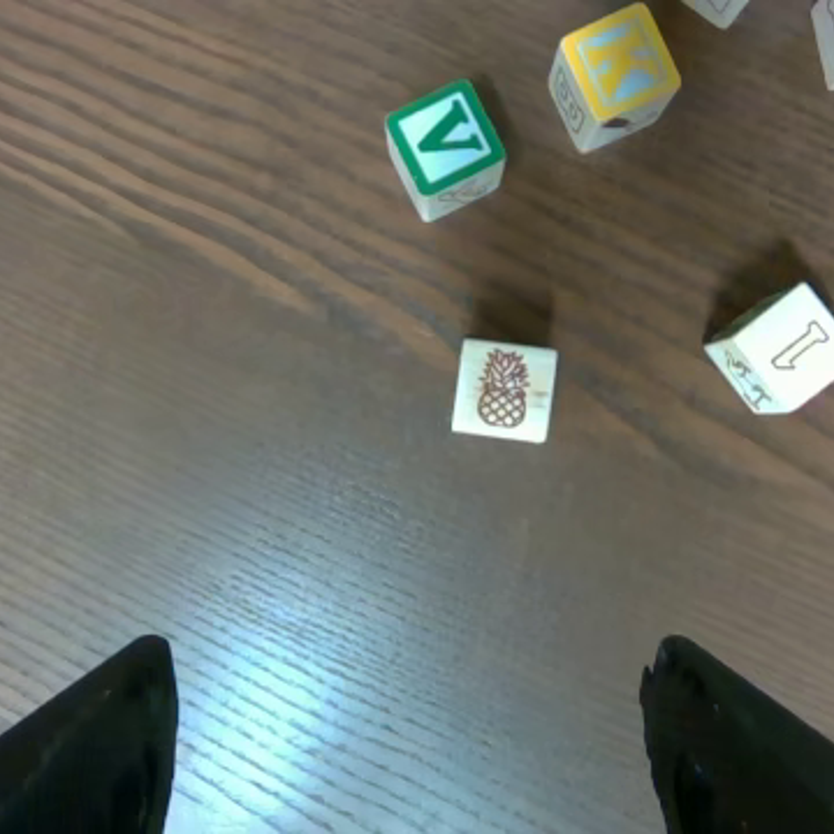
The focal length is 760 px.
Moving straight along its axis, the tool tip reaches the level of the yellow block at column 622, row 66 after 19 cm.
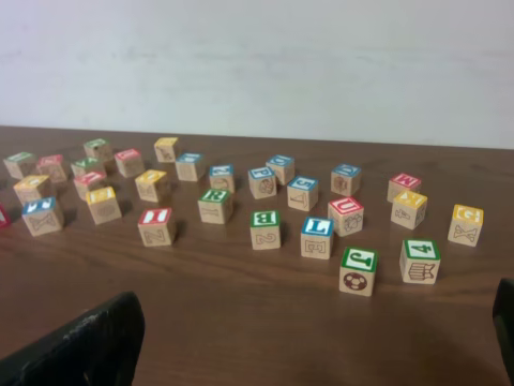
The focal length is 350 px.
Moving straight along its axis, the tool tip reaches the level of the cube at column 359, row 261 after 19 cm.
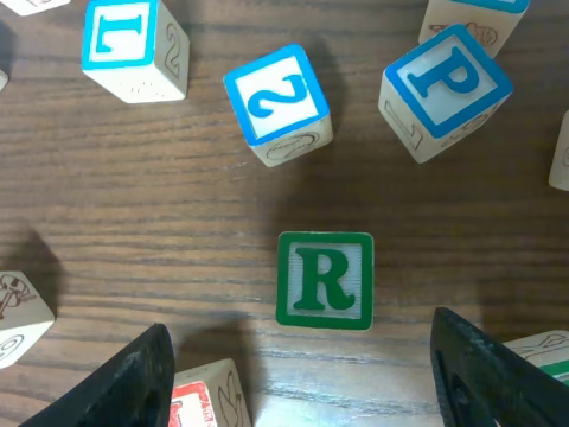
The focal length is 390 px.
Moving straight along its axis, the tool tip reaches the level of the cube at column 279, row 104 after 6 cm.
